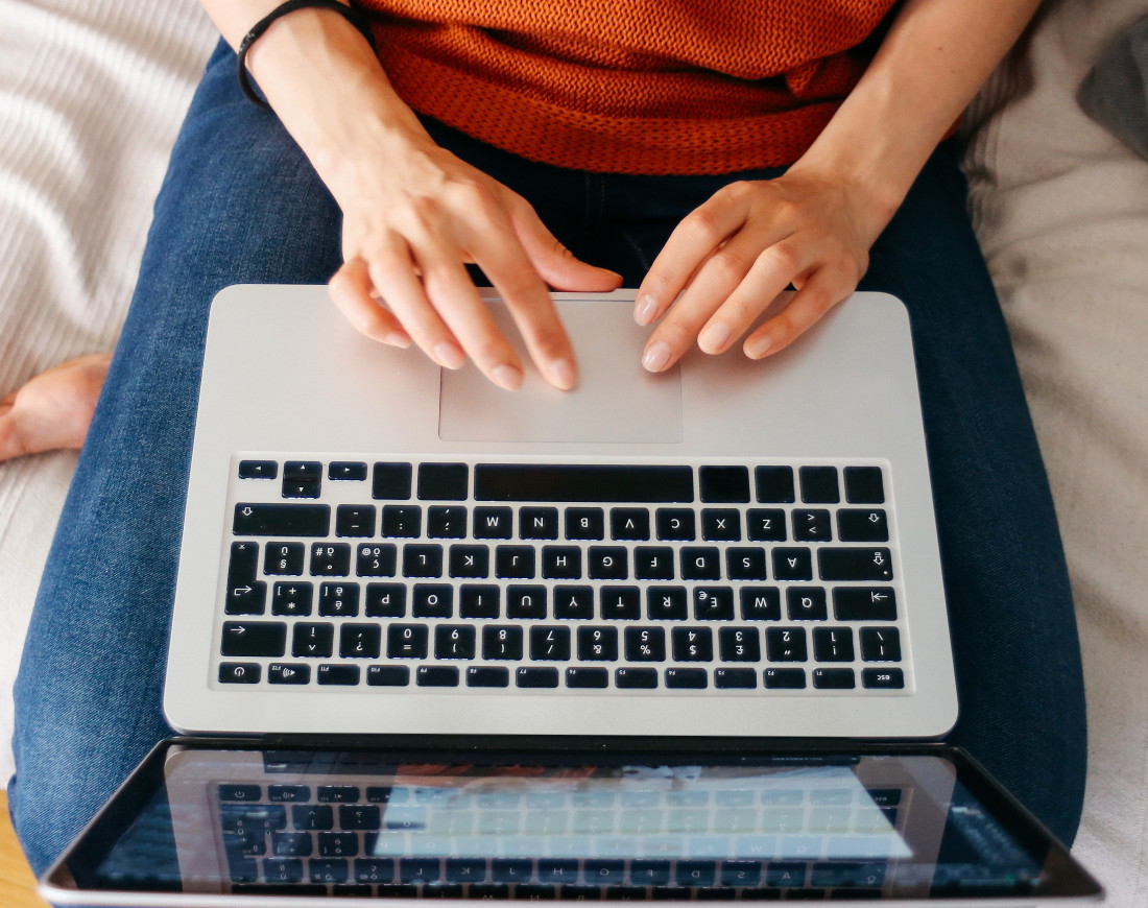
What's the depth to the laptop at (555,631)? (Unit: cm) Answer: 47.8 cm
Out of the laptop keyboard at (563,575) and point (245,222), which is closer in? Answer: the laptop keyboard at (563,575)
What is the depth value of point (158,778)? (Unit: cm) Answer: 45.1 cm
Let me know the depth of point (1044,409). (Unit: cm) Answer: 64.4 cm
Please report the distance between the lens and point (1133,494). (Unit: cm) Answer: 61.0 cm
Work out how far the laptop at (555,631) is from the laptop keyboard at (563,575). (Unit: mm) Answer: 23 mm
